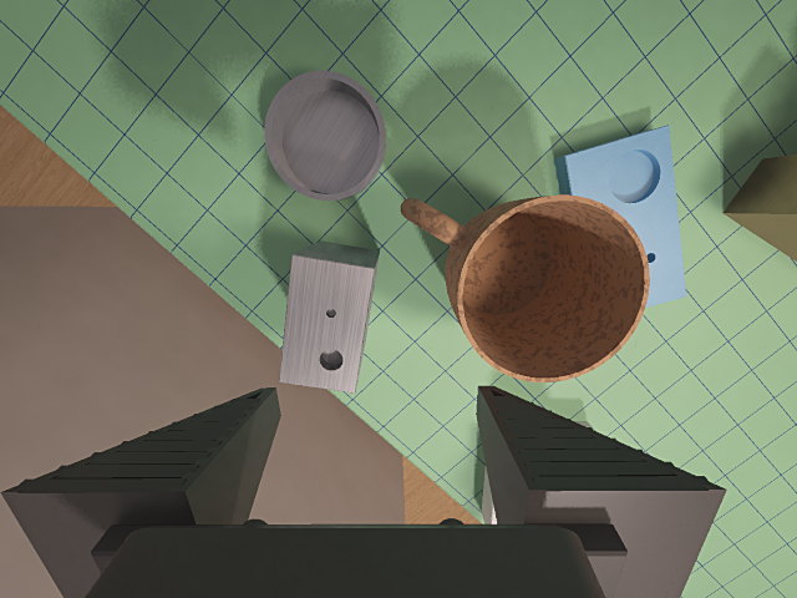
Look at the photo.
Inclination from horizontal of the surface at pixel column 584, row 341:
89 degrees
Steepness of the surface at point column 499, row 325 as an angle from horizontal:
81 degrees
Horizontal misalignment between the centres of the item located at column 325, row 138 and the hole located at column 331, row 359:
10cm
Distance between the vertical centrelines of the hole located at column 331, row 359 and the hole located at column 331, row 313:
2cm
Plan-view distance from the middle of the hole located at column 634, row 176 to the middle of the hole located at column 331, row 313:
17cm
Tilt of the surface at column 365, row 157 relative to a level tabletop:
0 degrees
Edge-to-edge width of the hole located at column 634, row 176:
3cm
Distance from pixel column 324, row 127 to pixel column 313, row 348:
12cm
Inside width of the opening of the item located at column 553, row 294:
7cm
